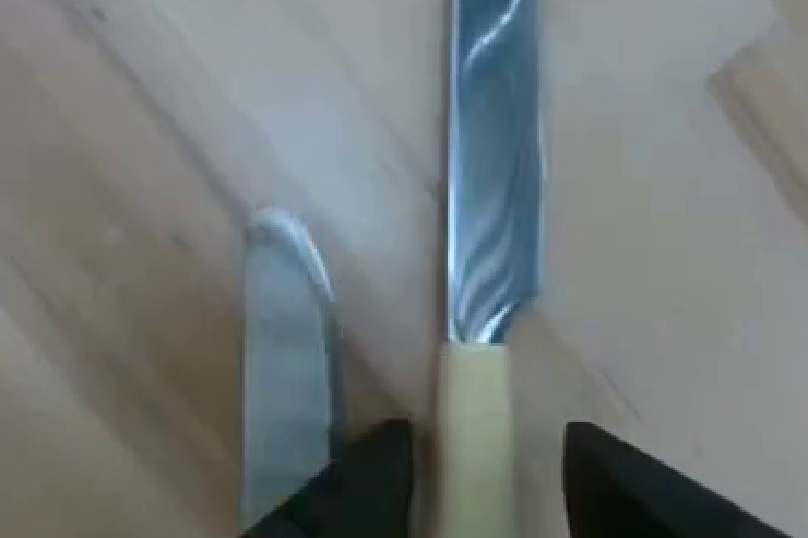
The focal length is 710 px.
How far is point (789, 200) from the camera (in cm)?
12.0
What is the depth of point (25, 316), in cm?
9.4
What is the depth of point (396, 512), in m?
0.088
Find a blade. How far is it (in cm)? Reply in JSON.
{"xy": [492, 141], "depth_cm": 10.7}
